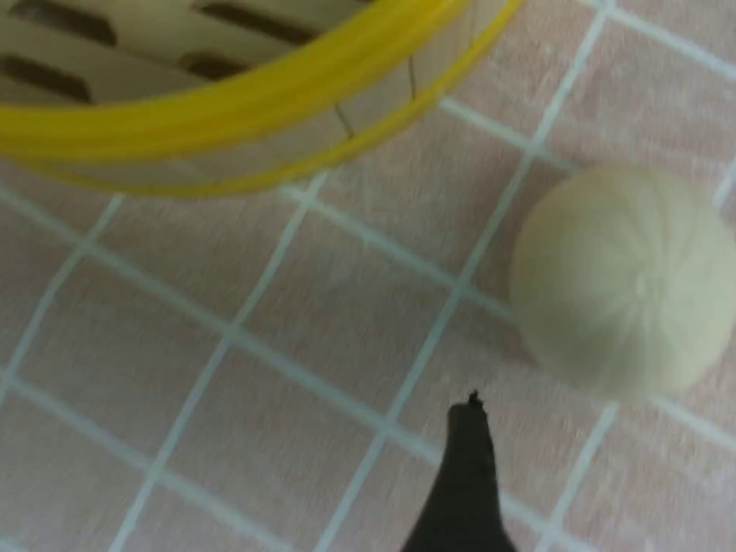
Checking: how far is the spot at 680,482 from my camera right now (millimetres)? About 184 millimetres from the camera.
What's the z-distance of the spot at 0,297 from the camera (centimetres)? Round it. The spot at 0,297 sits about 21 centimetres away.
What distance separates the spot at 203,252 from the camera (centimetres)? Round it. The depth is 20 centimetres.
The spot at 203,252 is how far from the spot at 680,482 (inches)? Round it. It's about 6 inches.
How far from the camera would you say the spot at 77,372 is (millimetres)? I'd estimate 203 millimetres.
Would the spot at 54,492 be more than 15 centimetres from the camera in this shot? yes
